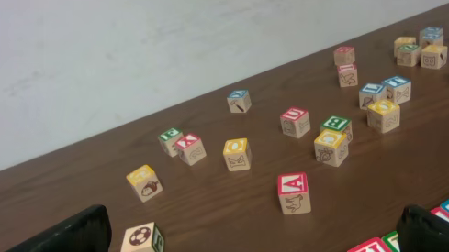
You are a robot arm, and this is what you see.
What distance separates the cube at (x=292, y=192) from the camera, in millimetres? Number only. 296
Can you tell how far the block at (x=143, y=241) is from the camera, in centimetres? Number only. 28.4
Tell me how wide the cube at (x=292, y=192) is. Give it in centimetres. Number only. 2.9
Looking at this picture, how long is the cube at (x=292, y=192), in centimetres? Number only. 4.1
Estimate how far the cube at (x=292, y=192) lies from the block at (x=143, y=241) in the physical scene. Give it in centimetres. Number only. 15.1
